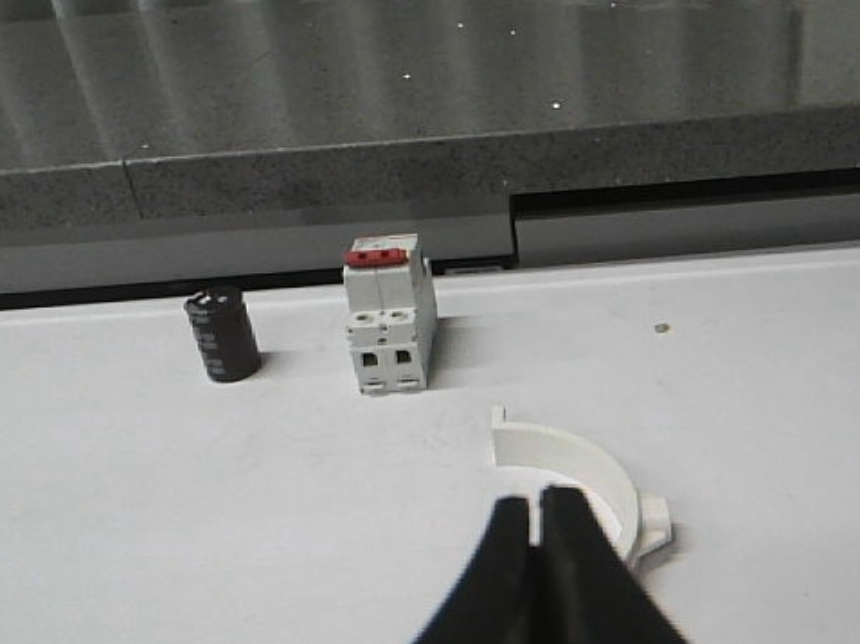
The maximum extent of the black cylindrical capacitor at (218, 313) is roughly 52 mm.
